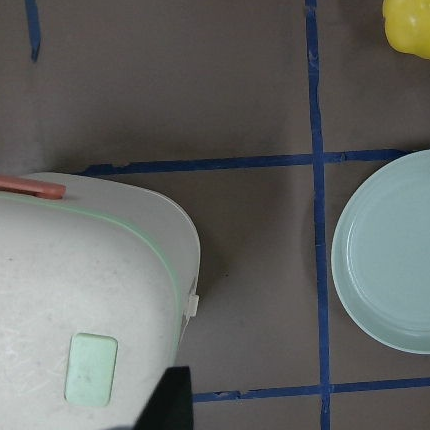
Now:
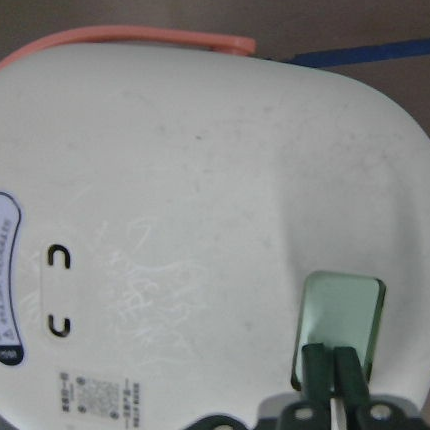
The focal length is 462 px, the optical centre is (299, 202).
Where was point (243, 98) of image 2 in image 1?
[37, 239]
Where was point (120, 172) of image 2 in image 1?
out of view
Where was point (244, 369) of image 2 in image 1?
[36, 389]
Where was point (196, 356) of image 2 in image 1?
[7, 381]
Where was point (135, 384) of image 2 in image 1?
out of view
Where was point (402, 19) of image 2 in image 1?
[205, 145]
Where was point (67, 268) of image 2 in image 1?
out of view
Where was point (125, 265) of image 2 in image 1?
out of view
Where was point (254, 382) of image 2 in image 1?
[42, 396]
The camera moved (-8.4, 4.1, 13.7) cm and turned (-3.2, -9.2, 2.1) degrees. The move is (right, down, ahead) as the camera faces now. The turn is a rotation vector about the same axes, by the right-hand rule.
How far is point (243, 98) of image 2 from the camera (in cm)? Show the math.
Same point in image 1: (37, 239)
Lens distortion: small
Without the rotation = (37, 239) rotated by (3.2, 9.2, -2.1) degrees = (129, 219)
Shift in y = 219 - 98 = 121 px
Pixels from centre = 219 - 202 = 17 px
Depth = (focal length * move down - pixels from centre * move ahead) / shift = (462 * 4.1 - 17 * 13.7) / 121 = (1894.2 - 232.9) / 121 = 1661.3 / 121 = 13.7 cm
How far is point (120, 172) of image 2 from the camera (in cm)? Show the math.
Same point in image 1: out of view, so can't triangulate
Depth ≈ 14.2 cm
